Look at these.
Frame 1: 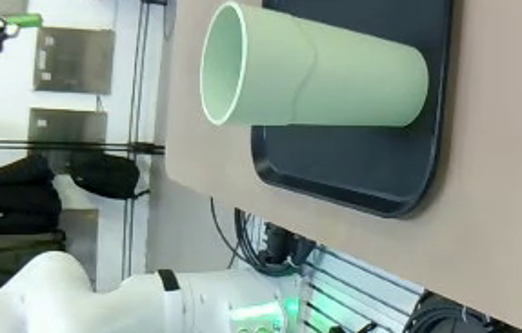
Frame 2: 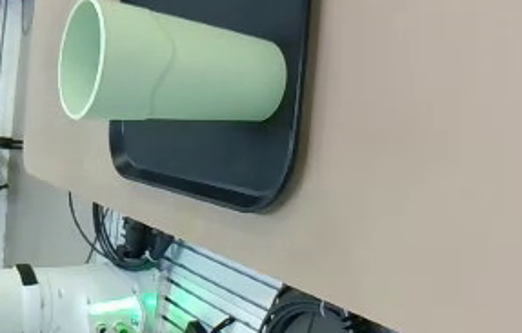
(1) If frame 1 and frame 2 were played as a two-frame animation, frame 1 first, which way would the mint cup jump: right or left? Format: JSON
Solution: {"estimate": "left"}
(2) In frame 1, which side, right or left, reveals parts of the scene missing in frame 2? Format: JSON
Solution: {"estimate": "left"}
